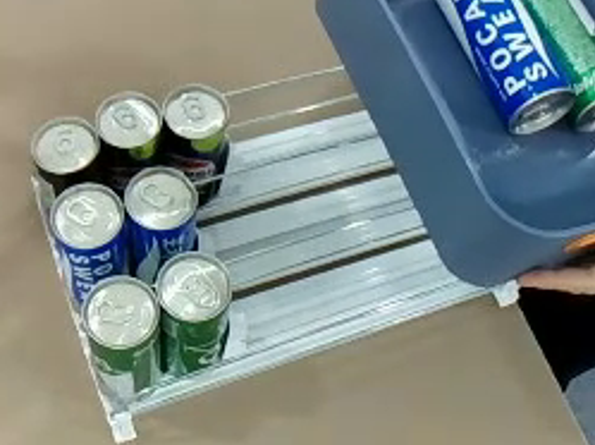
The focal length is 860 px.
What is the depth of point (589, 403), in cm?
179.4
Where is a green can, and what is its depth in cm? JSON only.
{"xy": [569, 44], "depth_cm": 56.6}
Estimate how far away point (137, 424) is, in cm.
66.7
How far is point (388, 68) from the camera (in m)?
0.531
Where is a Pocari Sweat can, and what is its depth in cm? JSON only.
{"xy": [503, 34], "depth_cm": 55.7}
